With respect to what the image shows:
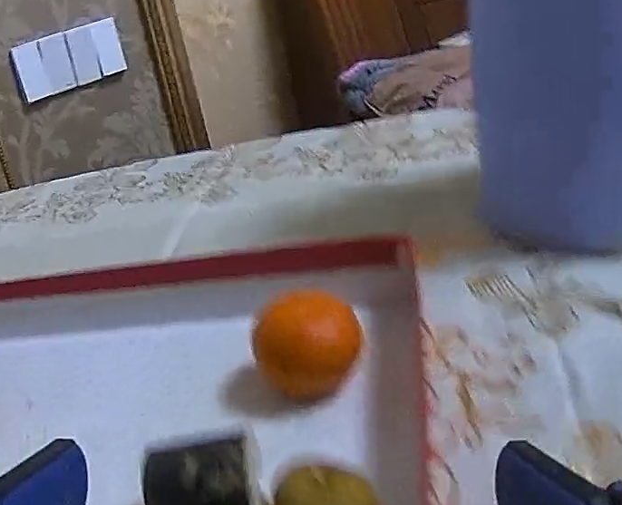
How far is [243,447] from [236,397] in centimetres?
7.9

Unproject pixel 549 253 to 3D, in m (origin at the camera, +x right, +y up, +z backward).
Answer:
(0.124, 0.000, -0.338)

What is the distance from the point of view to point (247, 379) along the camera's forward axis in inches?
11.15

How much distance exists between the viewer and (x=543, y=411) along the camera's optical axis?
0.234 meters

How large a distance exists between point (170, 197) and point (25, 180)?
547 millimetres

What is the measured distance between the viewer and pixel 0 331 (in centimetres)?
35.3

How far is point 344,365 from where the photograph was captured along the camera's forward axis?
25.3 centimetres

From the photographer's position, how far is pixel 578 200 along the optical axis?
32.4 cm

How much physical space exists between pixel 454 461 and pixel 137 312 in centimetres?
18.5

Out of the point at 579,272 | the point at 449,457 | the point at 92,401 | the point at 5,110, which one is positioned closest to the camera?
the point at 449,457

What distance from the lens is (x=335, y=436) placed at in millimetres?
243

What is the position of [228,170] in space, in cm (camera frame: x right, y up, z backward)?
(-6.9, 6.9, -56.3)

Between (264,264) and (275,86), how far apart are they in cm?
98.5

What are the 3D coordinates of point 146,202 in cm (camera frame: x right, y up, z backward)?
(-13.1, 4.1, -53.1)

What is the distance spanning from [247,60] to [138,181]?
681 millimetres

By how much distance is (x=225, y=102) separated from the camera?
1190mm

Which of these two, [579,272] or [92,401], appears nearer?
[92,401]

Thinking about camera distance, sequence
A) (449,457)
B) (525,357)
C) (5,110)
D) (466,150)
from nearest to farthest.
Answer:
(449,457), (525,357), (466,150), (5,110)

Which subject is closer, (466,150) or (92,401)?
(92,401)

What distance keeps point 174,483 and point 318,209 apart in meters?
0.279

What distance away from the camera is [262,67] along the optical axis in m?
1.226

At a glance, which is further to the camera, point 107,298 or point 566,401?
point 107,298

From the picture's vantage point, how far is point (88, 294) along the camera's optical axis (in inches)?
13.37
